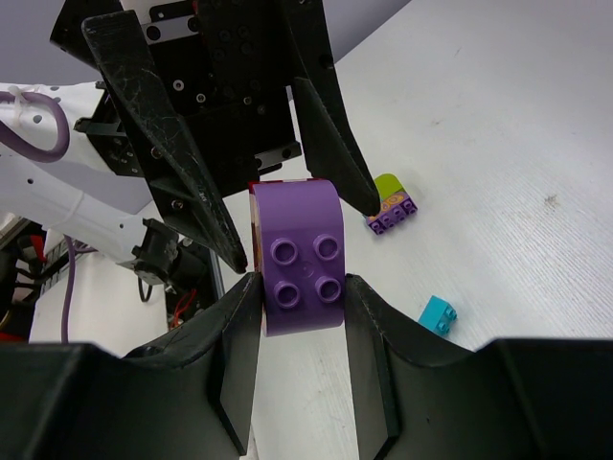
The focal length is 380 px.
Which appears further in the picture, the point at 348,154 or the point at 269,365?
the point at 269,365

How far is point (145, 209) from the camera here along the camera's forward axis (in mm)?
889

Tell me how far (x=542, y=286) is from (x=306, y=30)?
0.337 m

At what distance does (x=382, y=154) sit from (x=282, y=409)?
1.228 feet

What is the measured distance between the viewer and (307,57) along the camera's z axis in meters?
0.183

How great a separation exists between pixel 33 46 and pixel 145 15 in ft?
1.954

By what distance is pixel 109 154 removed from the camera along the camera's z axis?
304 mm

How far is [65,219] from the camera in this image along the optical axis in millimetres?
467

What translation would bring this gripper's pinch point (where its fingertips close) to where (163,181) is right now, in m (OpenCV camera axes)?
(-0.069, -0.044, 0.036)

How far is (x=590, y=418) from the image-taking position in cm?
2.9

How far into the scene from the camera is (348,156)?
0.584ft

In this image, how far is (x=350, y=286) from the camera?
5.00 inches

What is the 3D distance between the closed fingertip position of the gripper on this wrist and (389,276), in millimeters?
337

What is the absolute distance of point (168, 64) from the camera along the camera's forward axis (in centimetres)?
17.9

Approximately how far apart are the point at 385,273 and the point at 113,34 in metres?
0.389

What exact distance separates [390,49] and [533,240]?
1.412 feet

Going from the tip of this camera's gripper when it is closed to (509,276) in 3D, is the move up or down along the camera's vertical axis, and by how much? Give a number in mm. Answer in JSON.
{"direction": "down", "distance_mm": 29}

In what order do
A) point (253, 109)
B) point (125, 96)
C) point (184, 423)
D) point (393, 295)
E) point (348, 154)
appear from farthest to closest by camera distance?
1. point (393, 295)
2. point (253, 109)
3. point (348, 154)
4. point (125, 96)
5. point (184, 423)

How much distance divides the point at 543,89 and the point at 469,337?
322 mm

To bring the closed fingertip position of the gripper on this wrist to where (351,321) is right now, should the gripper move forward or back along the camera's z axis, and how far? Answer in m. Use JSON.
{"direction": "back", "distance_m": 0.030}

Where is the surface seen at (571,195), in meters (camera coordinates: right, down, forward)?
(0.282, -0.035, 0.392)

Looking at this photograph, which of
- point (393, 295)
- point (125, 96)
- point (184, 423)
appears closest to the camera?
point (184, 423)

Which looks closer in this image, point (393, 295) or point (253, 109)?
point (253, 109)

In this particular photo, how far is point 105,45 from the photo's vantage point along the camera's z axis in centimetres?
15.2

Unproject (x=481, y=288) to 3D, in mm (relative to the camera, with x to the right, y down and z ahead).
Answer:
(190, 64, 400)

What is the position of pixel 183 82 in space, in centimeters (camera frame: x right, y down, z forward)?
(-5.9, -7.2, 18.5)

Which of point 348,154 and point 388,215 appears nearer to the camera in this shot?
point 348,154
